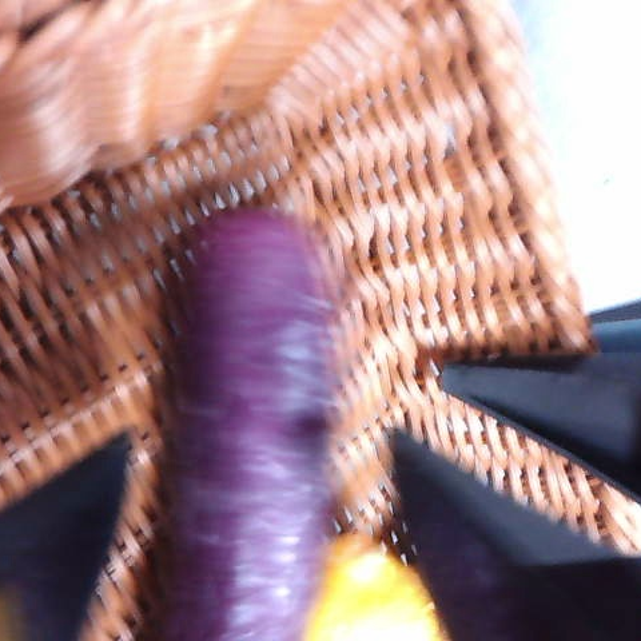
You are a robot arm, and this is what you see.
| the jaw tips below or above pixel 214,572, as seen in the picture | above |
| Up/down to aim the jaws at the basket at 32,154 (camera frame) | up |
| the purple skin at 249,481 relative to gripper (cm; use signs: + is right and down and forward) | [-0.2, 0.4, -0.9] |
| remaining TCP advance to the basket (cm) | 4.2 |
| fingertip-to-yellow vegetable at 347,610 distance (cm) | 4.9 |
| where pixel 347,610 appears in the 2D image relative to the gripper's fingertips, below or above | below |
